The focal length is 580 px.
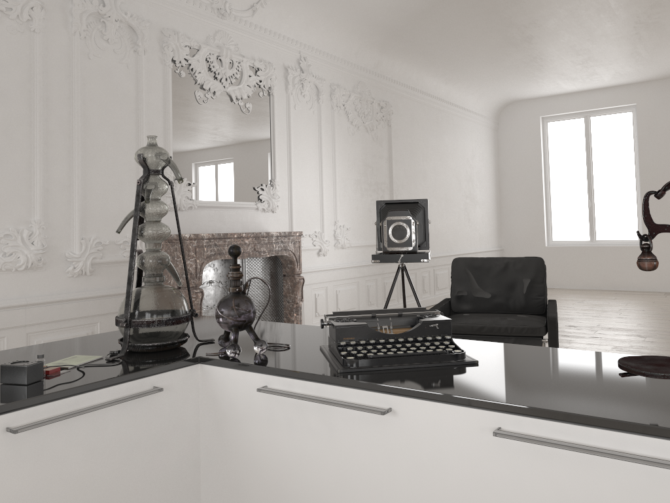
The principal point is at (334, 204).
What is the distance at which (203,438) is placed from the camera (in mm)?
1616

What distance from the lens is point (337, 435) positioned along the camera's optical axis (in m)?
1.35

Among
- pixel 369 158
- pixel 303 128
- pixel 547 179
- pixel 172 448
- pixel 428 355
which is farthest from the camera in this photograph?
pixel 547 179

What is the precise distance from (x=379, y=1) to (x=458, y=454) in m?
6.08

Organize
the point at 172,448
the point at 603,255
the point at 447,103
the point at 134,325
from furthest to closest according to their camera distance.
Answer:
the point at 603,255
the point at 447,103
the point at 134,325
the point at 172,448

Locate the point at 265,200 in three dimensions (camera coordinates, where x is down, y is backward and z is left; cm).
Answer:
(-5, -619, 75)

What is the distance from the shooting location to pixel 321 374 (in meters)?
1.39

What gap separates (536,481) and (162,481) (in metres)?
0.95

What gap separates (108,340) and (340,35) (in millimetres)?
6018

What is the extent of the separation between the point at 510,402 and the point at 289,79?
581 cm

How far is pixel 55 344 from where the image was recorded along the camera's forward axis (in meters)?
1.87

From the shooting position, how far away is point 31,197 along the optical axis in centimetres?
418

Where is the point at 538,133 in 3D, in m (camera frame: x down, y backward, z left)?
(-1.44, -11.71, -4.13)

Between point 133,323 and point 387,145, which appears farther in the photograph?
point 387,145

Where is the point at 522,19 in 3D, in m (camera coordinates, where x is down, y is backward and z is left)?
(-2.32, -7.26, -2.35)

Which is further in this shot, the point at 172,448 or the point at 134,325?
the point at 134,325

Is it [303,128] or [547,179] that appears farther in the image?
[547,179]

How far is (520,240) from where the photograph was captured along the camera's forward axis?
39.0 ft

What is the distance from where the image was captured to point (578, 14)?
7108mm

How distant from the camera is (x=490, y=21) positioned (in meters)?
7.30

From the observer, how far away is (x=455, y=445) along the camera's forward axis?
1.18 metres

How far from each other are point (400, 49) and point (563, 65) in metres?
2.98

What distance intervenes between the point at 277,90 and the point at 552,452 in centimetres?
577
